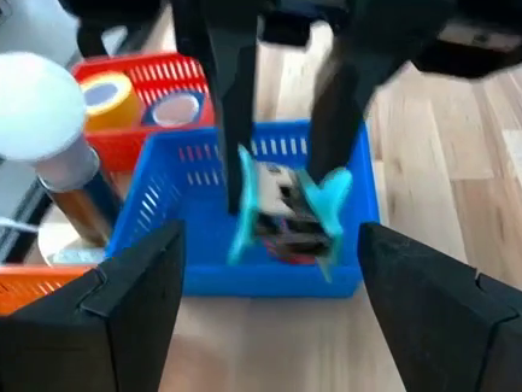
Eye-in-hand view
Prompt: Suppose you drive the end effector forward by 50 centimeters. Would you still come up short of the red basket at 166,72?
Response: No.

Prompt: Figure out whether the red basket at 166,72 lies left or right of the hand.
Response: To reach the red basket at 166,72, the hand has to go left.

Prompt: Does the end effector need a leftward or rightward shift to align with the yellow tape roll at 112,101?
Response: For alignment with the yellow tape roll at 112,101, the direction of travel is left.

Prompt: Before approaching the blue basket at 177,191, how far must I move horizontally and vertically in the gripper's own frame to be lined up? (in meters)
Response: To center the blue basket at 177,191 on the tool axis, the gripper moves 0.061 meters to the left and 0.061 meters down.

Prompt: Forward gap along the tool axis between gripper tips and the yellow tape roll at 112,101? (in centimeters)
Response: Only counting the approach direction, the yellow tape roll at 112,101 is forward of the fingertip plane by 24.5 centimeters.

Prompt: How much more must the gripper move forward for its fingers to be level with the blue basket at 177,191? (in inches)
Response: Ignoring sideways offset, the blue basket at 177,191 is ahead of the fingertips along the gripper's axis by 7.7 inches.

